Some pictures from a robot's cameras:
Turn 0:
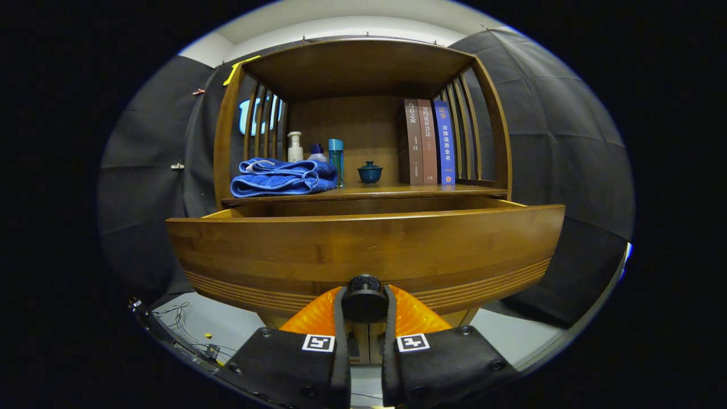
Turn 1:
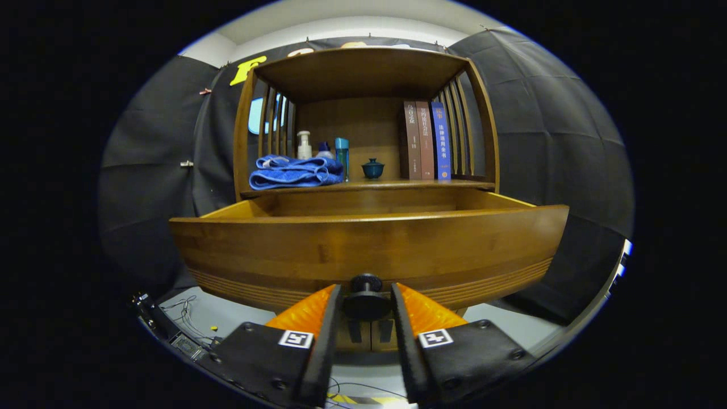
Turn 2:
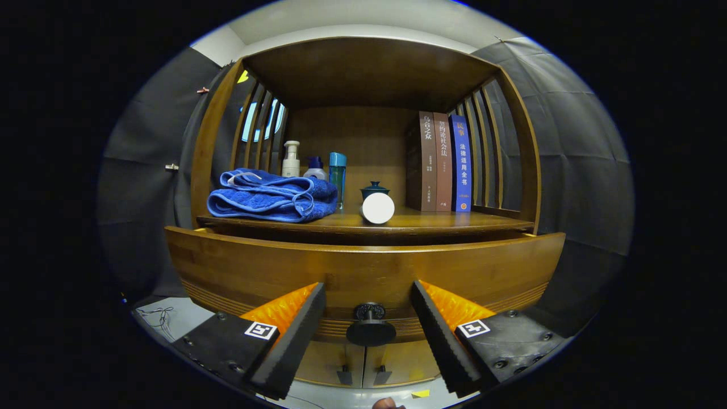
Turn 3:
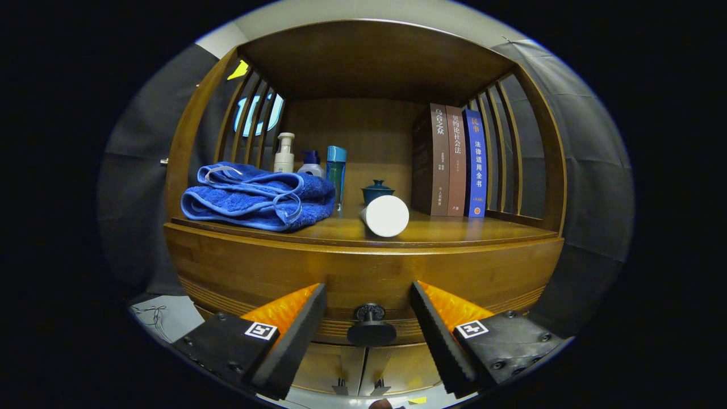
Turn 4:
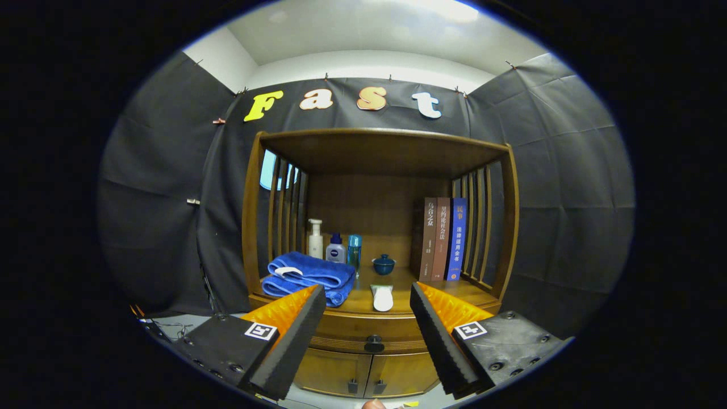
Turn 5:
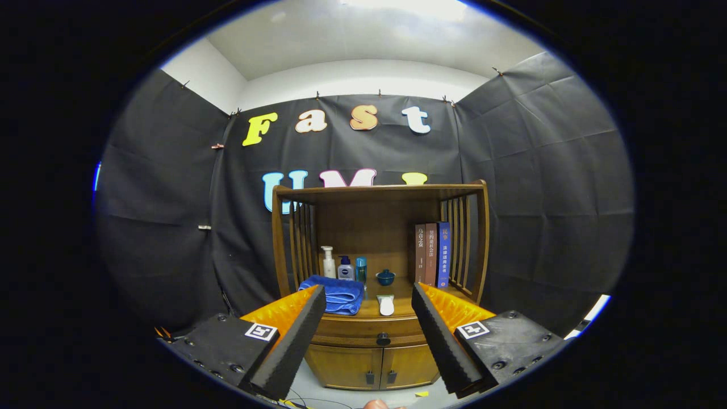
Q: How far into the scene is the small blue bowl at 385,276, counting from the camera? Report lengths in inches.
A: 25.2
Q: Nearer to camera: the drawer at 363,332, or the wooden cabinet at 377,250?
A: drawer
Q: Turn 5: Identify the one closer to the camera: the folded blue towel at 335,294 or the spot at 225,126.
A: folded blue towel at 335,294
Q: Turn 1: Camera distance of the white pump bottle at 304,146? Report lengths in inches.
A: 19.8
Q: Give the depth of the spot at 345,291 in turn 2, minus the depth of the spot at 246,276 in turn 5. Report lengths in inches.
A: -35.0
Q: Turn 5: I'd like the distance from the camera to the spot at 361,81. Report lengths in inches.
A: 47.5
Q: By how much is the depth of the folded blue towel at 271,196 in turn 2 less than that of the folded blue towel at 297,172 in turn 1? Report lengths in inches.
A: 4.4
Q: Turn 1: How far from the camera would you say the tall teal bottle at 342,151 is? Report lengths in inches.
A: 19.7
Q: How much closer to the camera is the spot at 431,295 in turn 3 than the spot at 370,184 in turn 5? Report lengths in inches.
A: 37.7
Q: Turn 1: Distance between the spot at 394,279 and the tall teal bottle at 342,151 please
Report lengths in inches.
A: 17.7
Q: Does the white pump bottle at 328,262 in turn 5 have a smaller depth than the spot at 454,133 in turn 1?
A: no
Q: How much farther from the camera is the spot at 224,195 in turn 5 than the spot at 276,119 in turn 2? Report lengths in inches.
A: 24.9
